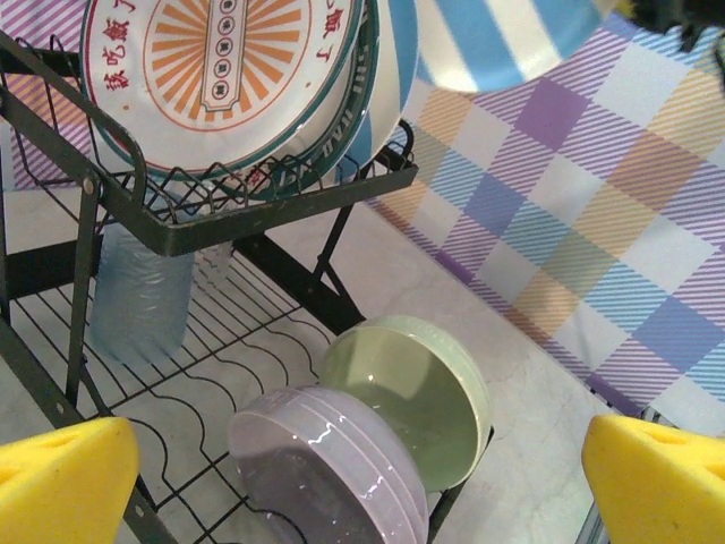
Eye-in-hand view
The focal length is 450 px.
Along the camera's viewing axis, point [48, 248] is 399 mm out.
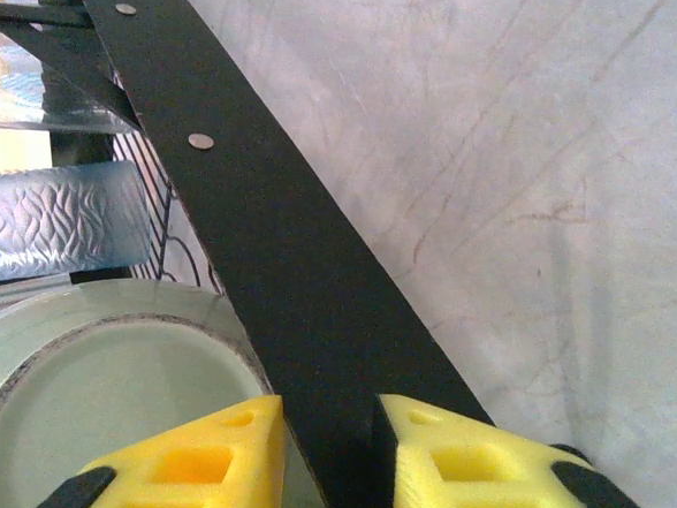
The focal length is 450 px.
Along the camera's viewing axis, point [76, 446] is 108 mm out.
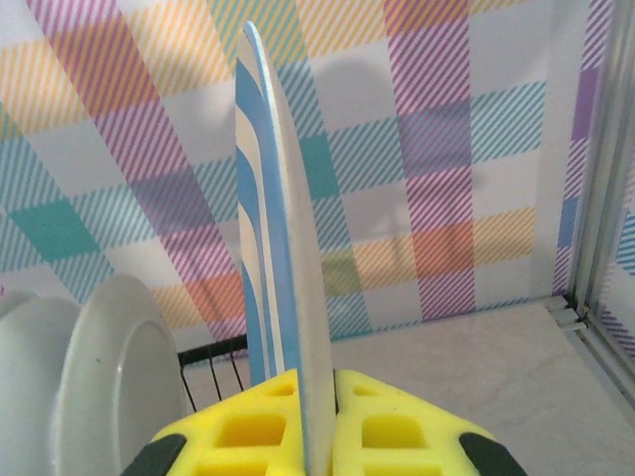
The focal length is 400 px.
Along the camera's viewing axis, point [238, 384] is 639 mm out.
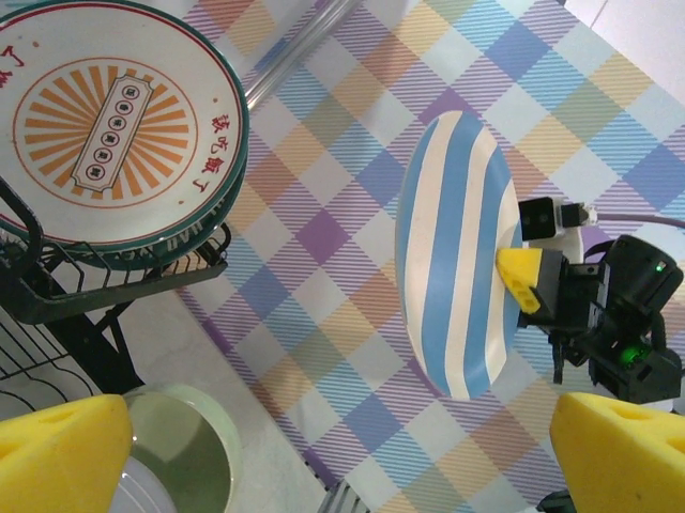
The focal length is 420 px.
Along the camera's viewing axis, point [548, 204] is 406 mm out.
